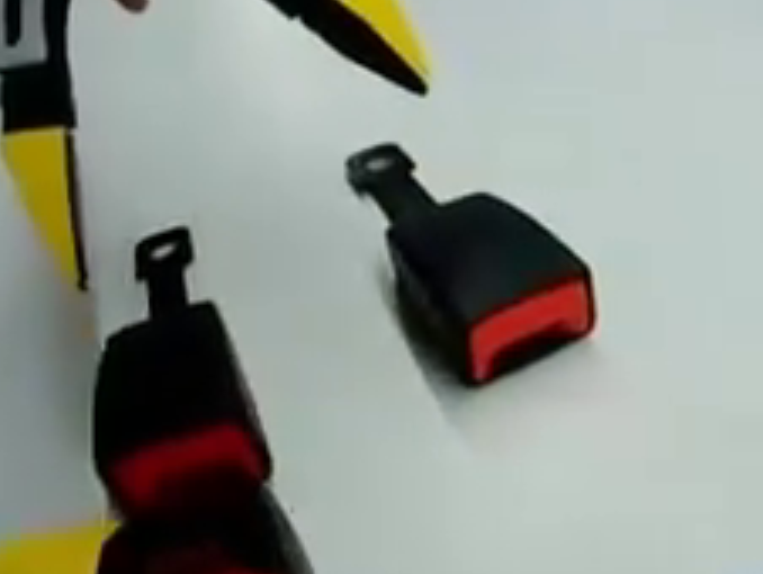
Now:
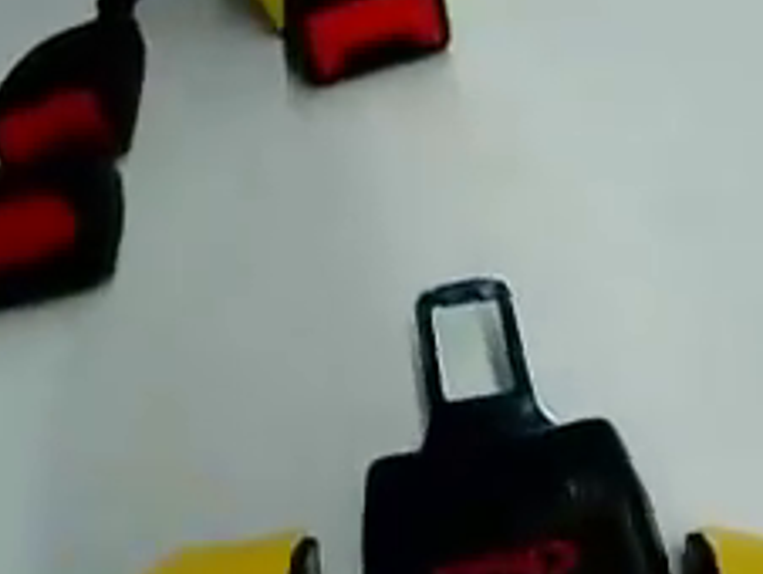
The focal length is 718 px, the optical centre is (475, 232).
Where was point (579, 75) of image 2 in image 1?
[727, 346]
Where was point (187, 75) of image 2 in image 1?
[300, 374]
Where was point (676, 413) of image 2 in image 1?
out of view
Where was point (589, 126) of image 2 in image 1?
[759, 400]
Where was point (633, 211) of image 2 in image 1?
out of view
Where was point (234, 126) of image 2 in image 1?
[395, 441]
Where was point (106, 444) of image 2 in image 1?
out of view
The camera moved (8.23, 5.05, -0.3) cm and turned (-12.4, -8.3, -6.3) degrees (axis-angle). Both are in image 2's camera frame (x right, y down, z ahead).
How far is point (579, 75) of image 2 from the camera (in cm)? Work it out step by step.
Match in image 1: (727, 346)
Lens distortion: too large to triangulate
Estimated depth ≈ 22.2 cm
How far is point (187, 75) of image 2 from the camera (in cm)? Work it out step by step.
Match in image 1: (300, 374)
Lens distortion: too large to triangulate
Estimated depth ≈ 25.2 cm
